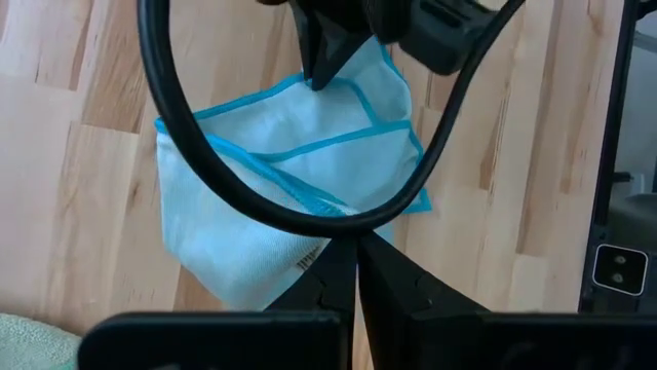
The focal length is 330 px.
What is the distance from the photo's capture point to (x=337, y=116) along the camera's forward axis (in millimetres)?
269

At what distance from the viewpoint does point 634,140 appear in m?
0.374

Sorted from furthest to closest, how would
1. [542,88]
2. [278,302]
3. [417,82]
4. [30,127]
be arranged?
[542,88] → [417,82] → [30,127] → [278,302]

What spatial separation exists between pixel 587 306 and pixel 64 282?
487 millimetres

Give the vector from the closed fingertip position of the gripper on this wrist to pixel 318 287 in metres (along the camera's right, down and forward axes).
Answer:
(-0.013, 0.001, -0.043)

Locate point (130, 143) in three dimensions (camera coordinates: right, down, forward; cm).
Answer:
(-14.5, -3.2, 23.9)

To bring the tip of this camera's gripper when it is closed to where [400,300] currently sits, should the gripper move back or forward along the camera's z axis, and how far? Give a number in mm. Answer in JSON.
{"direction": "back", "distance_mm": 47}

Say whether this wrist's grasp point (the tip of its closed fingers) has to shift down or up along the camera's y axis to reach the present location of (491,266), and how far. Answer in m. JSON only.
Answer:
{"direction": "down", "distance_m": 0.058}

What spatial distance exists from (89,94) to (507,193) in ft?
1.200

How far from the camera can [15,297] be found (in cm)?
22.1

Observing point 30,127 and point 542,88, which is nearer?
point 30,127

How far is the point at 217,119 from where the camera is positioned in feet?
0.820

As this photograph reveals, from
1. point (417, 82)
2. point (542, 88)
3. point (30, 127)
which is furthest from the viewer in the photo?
point (542, 88)

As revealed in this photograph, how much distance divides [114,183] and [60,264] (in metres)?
0.066

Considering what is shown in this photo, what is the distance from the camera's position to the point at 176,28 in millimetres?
245

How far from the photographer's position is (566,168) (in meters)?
0.349

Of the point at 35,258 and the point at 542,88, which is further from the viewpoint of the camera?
the point at 542,88

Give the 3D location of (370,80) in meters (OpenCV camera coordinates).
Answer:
(0.032, -0.088, 0.273)

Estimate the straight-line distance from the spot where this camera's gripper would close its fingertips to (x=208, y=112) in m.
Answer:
0.190

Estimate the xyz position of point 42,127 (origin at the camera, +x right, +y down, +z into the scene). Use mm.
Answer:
(-196, -41, 224)

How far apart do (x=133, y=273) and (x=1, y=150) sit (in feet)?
0.383

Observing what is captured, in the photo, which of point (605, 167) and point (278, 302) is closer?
point (278, 302)

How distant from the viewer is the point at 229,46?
0.256 m

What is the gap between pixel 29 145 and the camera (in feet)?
0.728

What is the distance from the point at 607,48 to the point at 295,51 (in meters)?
0.348

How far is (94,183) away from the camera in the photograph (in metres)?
0.233
